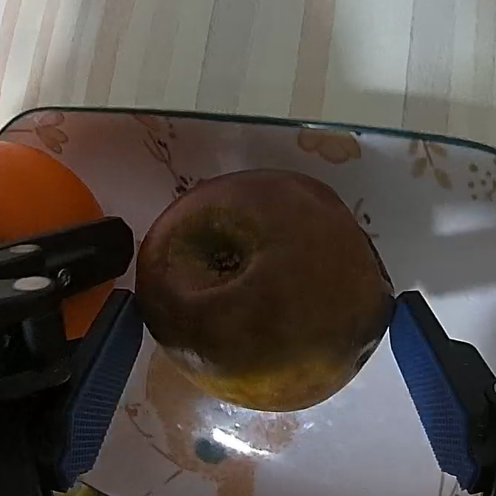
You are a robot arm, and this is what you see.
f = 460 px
For my lab report, what is the width of the brownish apple at (265,289)? Roughly is fine. -> 0.05 metres
Camera-to-brownish apple at (265,289) range? Roughly is fine. -> 0.09 metres
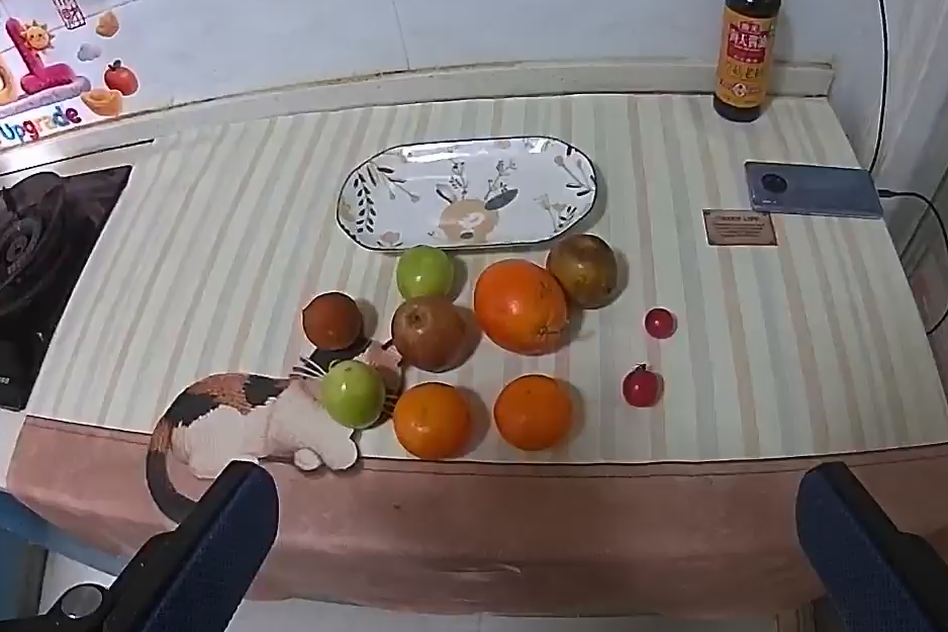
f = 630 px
Camera-to-oval plate at (453,191) range? Roughly is fine. -> 0.68 metres
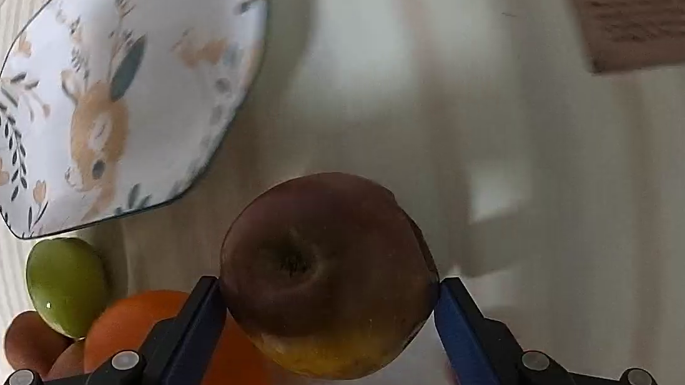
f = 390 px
Camera-to-brownish apple at (330,276) range? Roughly is fine. -> 0.09 metres
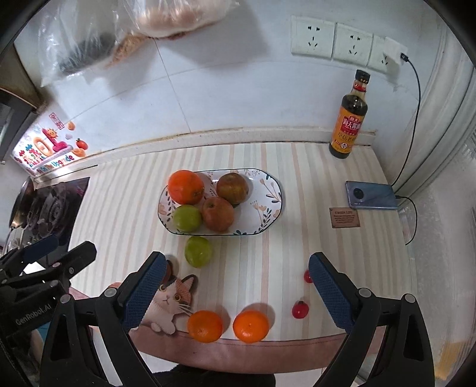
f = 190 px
Camera-to-oval patterned plate at (260,210) range? Roughly is fine. -> 0.39 metres
